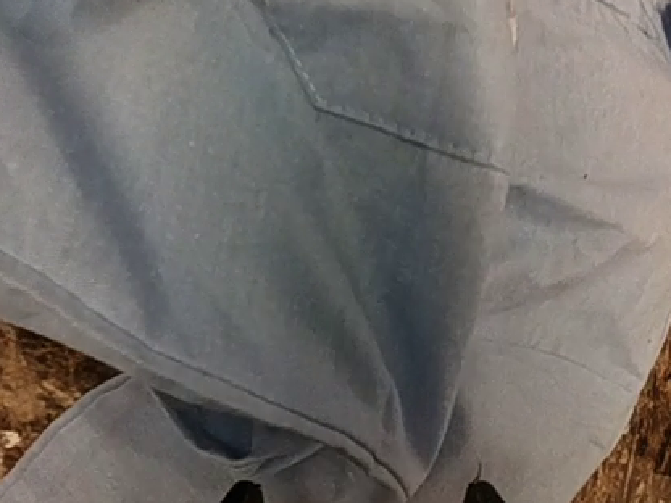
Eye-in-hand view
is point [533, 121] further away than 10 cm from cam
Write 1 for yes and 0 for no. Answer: 1
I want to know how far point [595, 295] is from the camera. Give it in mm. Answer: around 206 mm
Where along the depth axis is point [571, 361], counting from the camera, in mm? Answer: around 203 mm
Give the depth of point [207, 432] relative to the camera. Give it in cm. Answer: around 13.5 cm
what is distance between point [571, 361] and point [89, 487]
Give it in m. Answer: around 0.176 m
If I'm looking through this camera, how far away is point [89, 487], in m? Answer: around 0.119 m
